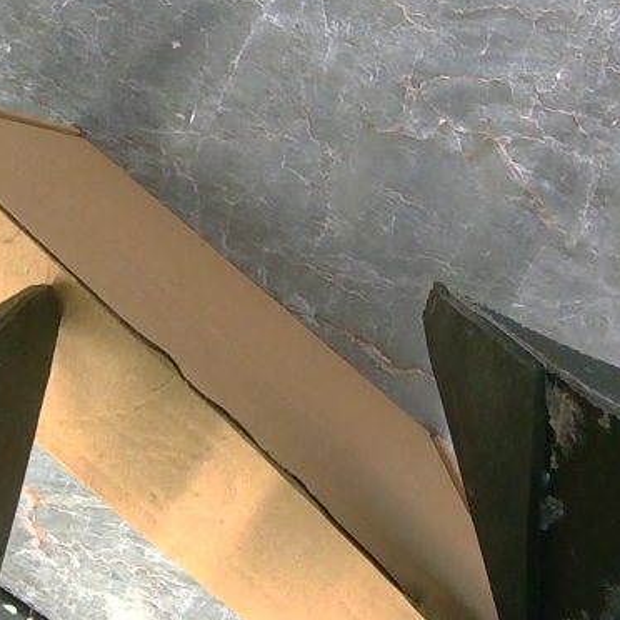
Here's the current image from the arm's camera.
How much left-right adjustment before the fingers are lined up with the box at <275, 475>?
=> Right by 0.8 cm
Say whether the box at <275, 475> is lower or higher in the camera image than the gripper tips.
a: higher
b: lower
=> b
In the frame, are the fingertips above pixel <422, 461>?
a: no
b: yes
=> b
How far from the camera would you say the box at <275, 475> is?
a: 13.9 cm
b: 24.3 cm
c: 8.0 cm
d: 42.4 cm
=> a
